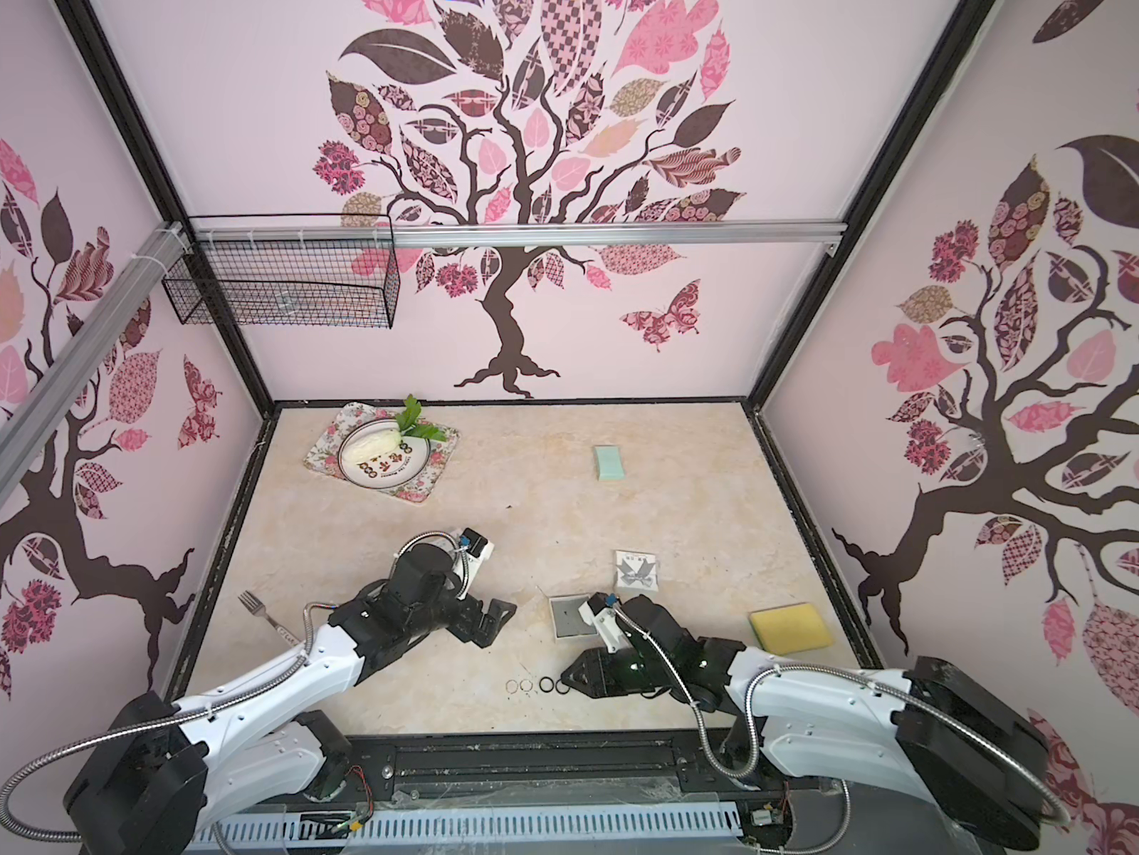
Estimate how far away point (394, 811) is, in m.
0.720
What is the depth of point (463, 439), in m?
1.155
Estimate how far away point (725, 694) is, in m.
0.602
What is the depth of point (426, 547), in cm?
66.4
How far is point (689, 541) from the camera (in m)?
1.000
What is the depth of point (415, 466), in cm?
109.4
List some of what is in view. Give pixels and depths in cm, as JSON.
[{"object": "floral square tray", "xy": [365, 445], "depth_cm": 108.2}, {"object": "floral round plate", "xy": [374, 454], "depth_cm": 109.6}, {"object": "white cable duct", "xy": [531, 824], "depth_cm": 71.3}]
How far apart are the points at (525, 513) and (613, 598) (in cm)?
29.0
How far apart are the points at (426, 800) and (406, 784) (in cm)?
3.5
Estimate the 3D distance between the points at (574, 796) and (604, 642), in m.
0.218
